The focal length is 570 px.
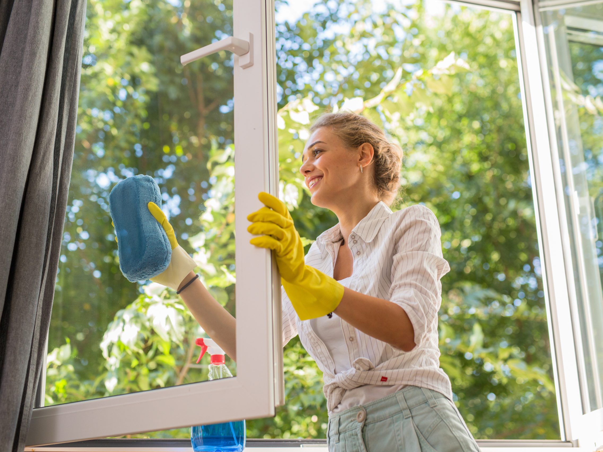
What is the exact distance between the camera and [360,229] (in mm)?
1410

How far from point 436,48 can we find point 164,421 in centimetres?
510

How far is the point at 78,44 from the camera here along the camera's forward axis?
1.27 m

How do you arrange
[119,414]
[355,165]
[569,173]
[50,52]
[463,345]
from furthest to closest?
[463,345], [569,173], [355,165], [50,52], [119,414]

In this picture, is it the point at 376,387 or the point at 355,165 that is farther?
the point at 355,165

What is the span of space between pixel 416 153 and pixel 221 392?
4516 mm

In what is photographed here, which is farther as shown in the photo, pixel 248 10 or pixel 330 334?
pixel 330 334

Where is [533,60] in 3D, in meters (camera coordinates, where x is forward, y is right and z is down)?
(2.11, 0.87, -0.62)

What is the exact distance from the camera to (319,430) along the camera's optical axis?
135 inches

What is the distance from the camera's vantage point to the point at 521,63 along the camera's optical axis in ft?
7.09

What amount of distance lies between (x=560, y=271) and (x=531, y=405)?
127 inches

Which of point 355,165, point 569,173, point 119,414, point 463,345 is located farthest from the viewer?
point 463,345

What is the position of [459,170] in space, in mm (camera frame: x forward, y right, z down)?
(5202, 1456, -510)

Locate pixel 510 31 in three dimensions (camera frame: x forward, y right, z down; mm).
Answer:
(5428, 2014, -1872)

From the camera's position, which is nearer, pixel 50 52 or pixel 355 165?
pixel 50 52

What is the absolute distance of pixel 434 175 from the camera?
16.8 ft

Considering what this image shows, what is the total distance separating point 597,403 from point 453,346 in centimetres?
266

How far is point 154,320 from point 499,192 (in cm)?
462

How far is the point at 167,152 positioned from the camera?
116 cm

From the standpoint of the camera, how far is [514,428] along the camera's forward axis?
4670 millimetres

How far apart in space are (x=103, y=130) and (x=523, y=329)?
4515mm

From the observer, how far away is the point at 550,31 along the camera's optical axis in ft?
6.86

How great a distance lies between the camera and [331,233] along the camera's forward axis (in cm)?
153
